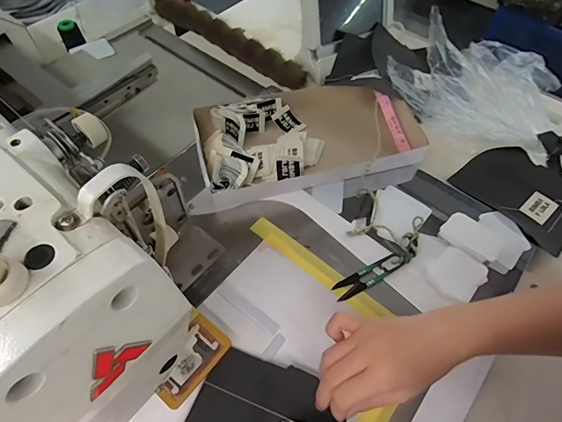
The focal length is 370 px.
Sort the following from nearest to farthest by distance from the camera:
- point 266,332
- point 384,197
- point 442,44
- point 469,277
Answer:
point 266,332
point 469,277
point 384,197
point 442,44

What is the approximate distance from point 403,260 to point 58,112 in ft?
1.497

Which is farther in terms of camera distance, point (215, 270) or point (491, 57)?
point (491, 57)

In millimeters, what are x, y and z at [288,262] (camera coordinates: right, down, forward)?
(9, 62, 445)

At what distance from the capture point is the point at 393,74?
579mm

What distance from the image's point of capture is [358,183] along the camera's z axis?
513 millimetres

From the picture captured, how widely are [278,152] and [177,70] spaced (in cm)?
27.2

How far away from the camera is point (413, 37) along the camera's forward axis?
0.688 m

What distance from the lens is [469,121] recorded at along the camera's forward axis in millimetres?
526

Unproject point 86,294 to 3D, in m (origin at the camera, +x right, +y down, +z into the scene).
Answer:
(-0.084, 0.036, 0.159)

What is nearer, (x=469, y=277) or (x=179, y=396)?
(x=179, y=396)

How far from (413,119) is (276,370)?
1.279 ft

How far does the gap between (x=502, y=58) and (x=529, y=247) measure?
0.355 m

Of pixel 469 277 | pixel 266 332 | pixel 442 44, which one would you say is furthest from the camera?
pixel 442 44

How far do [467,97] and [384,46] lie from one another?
17.4 centimetres

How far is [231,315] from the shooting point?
16.22 inches

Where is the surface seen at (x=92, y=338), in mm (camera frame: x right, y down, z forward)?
(-88, 59, 172)

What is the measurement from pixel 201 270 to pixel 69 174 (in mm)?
200

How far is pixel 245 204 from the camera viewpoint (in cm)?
48.8

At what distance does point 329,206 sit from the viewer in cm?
49.4

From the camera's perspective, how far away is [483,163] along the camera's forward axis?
558 mm

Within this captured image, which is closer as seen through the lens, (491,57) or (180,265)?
(180,265)

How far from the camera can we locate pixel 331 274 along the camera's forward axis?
17.34 inches
